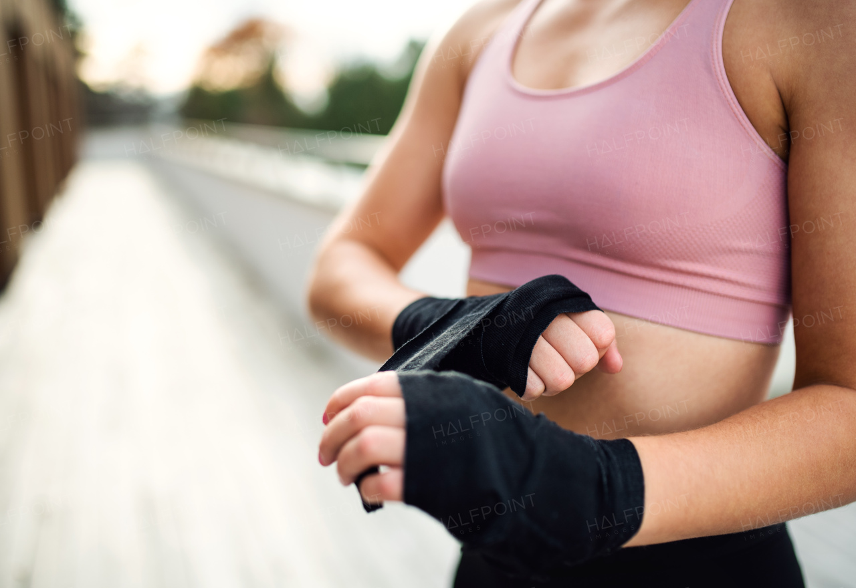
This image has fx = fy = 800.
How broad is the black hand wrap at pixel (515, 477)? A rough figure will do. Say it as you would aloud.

eighty-eight millimetres

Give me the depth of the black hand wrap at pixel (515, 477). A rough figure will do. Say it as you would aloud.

four hundred seventy-seven millimetres

